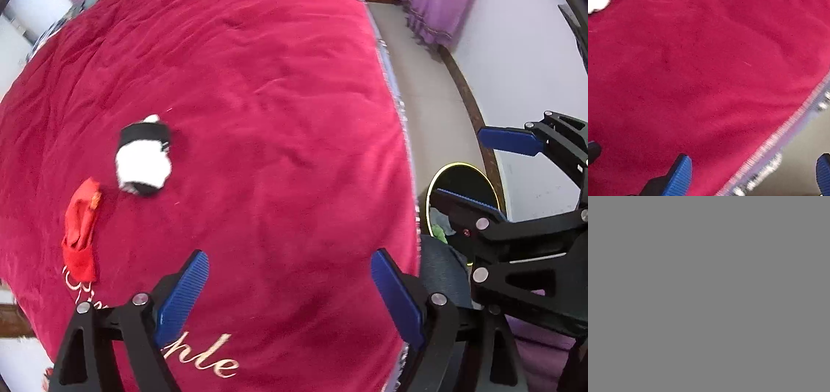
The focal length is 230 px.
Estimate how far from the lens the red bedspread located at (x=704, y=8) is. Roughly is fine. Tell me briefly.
9 in from the camera.
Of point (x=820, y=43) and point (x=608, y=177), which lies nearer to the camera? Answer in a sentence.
Point (x=608, y=177) is in front.
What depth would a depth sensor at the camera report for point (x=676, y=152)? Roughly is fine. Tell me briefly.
Approximately 7 in.
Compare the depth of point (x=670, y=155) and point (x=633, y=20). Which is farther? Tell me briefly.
Probably point (x=633, y=20).
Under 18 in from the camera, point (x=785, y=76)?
yes
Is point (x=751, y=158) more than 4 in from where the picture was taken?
yes
